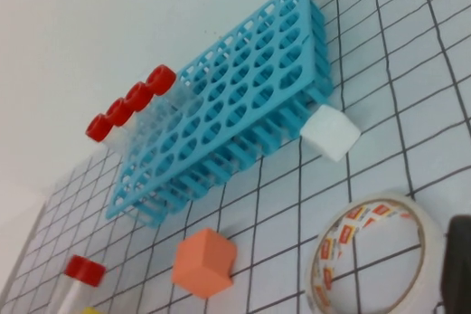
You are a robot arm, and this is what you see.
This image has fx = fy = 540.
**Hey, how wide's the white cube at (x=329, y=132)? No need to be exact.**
~0.04 meters

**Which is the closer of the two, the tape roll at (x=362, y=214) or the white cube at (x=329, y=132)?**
the tape roll

